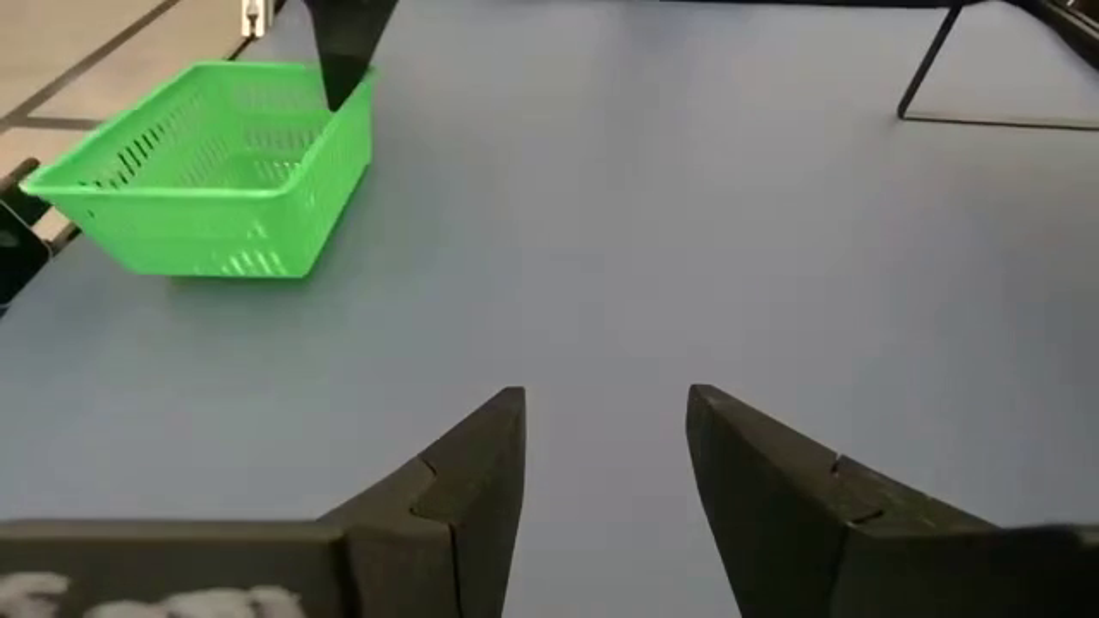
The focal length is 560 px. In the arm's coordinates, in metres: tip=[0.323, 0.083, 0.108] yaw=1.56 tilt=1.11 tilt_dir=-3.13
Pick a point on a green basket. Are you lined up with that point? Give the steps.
Green basket: pixel (196, 208)
Going straight down, the gripper lands at: (595, 578)
Offset right in the image ≈ -0.152 m
Offset up in the image ≈ 0.116 m
Image right, in the arm's axes = (cos(yaw), sin(yaw)) = (cos(1.56), sin(1.56)) = (0.011, 1.000)
Image up, in the arm's axes = (-sin(yaw), cos(yaw)) = (-1.000, 0.011)
Move = offset right · image right + offset up · image up = -0.152 · (0.011, 1.000) + 0.116 · (-1.000, 0.011) = (-0.118, -0.151) m
Goal = tip + move = (0.323, 0.083) + (-0.118, -0.151) = (0.205, -0.068) m
Distance to move = √((-0.118)² + (-0.151)²) = 0.192 m
Lined up (within 0.02 m)? 0.192 ≥ 0.02, so no
